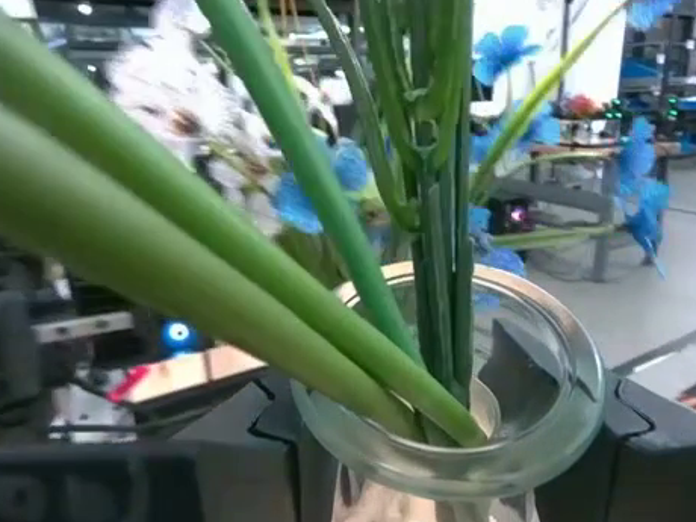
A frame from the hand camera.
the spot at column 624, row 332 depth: 2.26 meters.
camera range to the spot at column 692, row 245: 3.34 meters.
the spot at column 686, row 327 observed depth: 2.25 meters.
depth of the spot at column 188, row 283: 0.05 meters.
